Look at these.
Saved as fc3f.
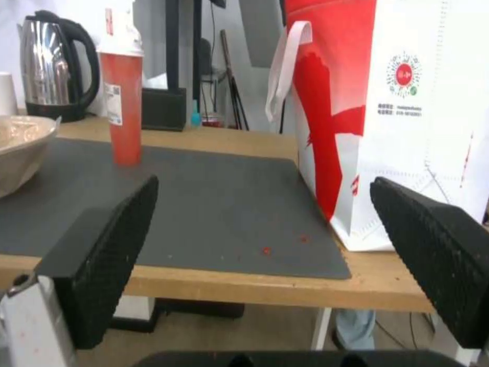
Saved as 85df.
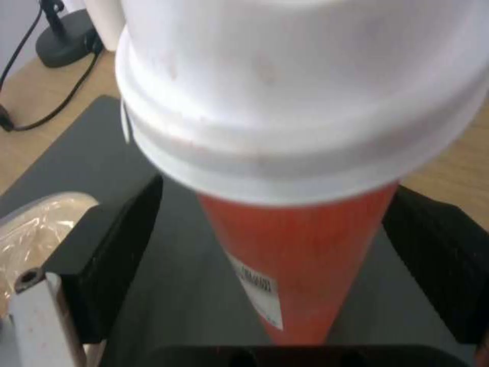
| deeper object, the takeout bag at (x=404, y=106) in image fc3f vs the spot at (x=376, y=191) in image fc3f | the takeout bag at (x=404, y=106) in image fc3f |
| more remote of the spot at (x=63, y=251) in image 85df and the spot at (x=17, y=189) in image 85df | the spot at (x=17, y=189) in image 85df |
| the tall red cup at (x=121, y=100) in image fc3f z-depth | 51 cm |
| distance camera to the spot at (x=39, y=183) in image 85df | 33 cm |
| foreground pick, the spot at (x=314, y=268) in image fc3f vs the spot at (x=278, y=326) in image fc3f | the spot at (x=314, y=268) in image fc3f |
